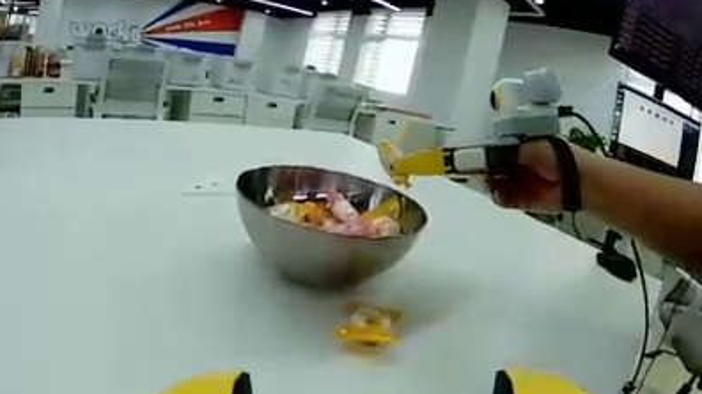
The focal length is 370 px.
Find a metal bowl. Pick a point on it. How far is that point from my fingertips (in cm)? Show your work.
Where the fingertips would meet: pixel (366, 341), depth ≈ 12.4 cm
Metal bowl: pixel (319, 260), depth ≈ 31.2 cm
Ahead = object depth - fingertip depth = 31.2 - 12.4 = 18.8 cm
Right of the fingertips ≈ -4.3 cm
Down from the fingertips ≈ 0.3 cm
Distance = √(ahead² + right² + down²) = √(18.8² + (-4.3)² + 0.3²) = 19.3 cm
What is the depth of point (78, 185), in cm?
43.6
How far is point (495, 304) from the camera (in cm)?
42.1
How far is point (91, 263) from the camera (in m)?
0.289
